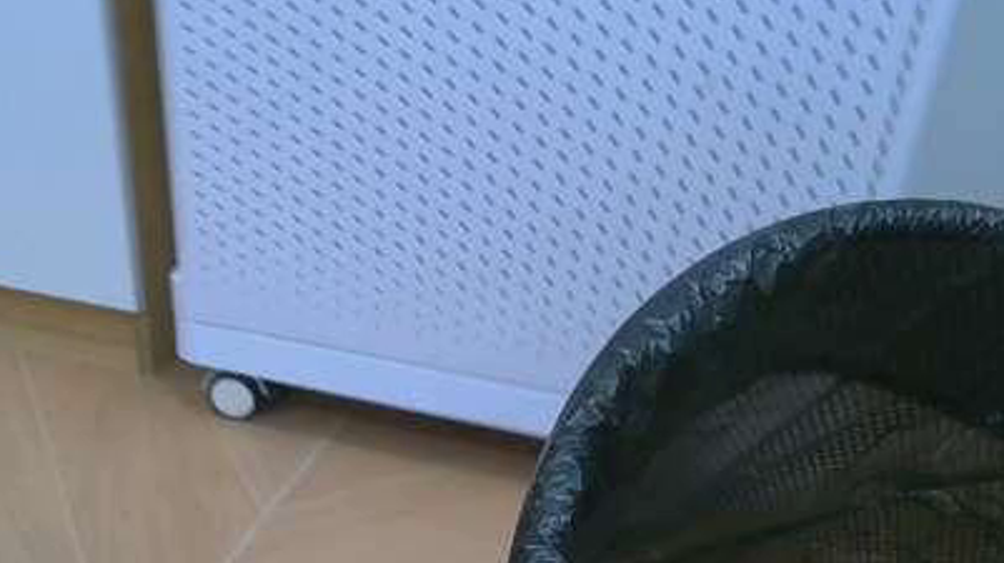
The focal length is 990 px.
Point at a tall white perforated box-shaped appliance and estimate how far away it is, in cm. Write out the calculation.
Pixel: (519, 38)
Edges: (169, 101), (922, 101)
Span in pixels = 922 − 169 = 753 px
Actual span ≈ 53.7 cm
Distance from the camera = focal length × actual span / span in pixels = 990 × 53.7 / 753 = 70.6 cm
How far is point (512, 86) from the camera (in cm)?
67.8
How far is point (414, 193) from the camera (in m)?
0.736
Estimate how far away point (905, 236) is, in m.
0.221
